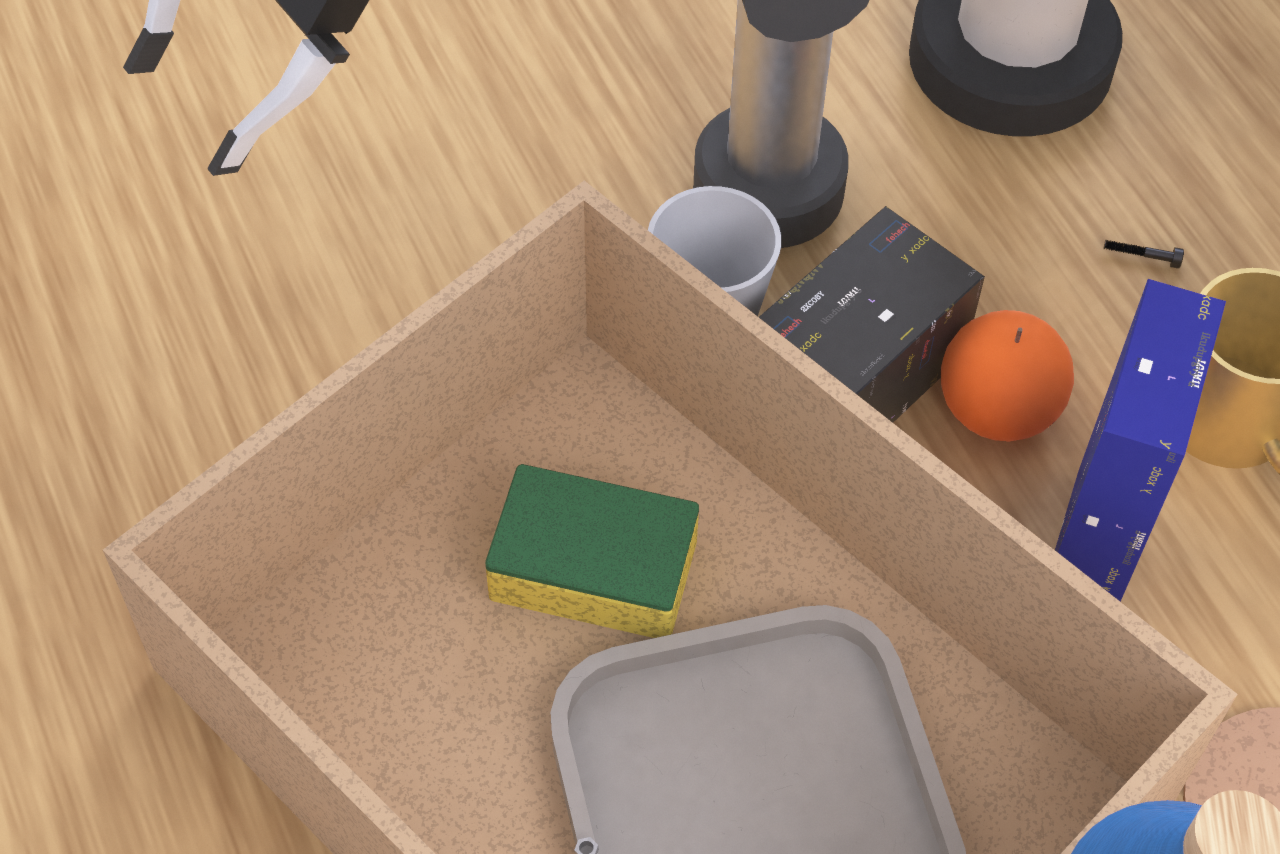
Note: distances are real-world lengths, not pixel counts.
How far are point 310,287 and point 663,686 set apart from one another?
1.027 ft

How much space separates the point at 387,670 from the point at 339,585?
0.055 meters

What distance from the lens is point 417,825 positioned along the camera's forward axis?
3.192 ft

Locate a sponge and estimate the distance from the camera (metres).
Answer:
(592, 551), 1.010 metres

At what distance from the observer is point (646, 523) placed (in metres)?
1.019

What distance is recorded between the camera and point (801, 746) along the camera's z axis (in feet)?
3.259

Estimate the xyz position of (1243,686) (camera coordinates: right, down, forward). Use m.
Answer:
(0.298, 0.128, 1.019)

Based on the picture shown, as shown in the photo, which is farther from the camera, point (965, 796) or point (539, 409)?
point (539, 409)

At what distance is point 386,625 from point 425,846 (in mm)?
203

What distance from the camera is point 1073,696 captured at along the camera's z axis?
97.4 cm

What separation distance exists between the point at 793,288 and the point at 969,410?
110 millimetres

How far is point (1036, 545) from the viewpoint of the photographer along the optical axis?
0.924 m

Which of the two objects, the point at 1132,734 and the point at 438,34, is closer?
the point at 1132,734

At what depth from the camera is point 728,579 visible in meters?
1.046

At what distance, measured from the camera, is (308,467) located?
990 millimetres

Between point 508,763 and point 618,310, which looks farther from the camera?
point 618,310

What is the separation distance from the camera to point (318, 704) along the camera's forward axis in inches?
39.61

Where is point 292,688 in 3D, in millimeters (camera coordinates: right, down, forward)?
(-170, 128, 1010)
